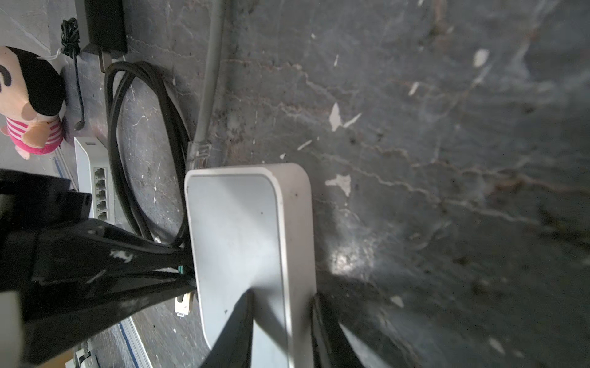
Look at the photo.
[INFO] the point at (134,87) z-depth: 7.5 in
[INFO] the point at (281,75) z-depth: 3.7 in
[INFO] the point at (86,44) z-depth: 6.9 in
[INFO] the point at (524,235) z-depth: 2.2 in
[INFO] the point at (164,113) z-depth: 5.6 in
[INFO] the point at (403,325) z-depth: 3.0 in
